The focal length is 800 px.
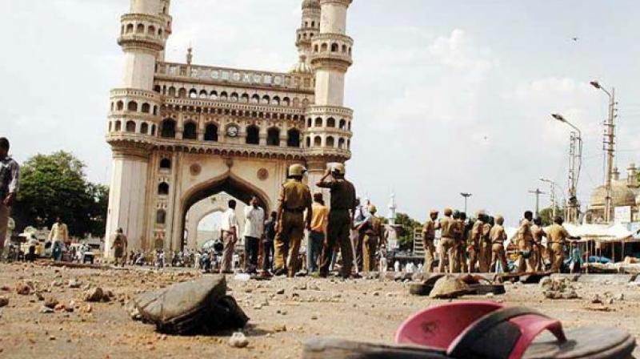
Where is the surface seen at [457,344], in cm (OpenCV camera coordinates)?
(44, 53, 254)

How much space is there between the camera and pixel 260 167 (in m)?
53.2

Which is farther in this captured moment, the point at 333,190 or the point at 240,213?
the point at 240,213

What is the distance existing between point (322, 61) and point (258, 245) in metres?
37.6

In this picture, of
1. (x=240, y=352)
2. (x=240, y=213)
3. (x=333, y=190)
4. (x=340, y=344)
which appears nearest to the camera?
(x=340, y=344)

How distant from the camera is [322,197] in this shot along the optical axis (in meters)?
16.4

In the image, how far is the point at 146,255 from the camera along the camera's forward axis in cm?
4822

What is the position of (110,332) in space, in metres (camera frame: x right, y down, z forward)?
(-1.33, 0.97, 5.05)

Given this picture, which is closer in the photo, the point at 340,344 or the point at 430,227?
the point at 340,344

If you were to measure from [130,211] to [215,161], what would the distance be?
6.87 metres

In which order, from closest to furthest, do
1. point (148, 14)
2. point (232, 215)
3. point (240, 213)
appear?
point (232, 215)
point (148, 14)
point (240, 213)

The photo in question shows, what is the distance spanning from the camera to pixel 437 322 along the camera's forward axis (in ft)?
9.32

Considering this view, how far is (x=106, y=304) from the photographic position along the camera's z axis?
712 cm

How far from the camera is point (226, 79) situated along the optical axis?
5347 cm

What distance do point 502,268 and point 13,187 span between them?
12.4m

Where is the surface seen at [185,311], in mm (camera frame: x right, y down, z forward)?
(-835, 815, 4930)

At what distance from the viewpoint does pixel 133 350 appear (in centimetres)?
432

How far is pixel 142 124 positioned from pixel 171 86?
4218mm

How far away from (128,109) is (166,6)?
16.5m

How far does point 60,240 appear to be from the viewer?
2569 cm

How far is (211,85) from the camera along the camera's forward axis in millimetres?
53188

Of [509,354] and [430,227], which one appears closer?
[509,354]

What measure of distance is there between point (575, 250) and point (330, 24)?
31.8 meters
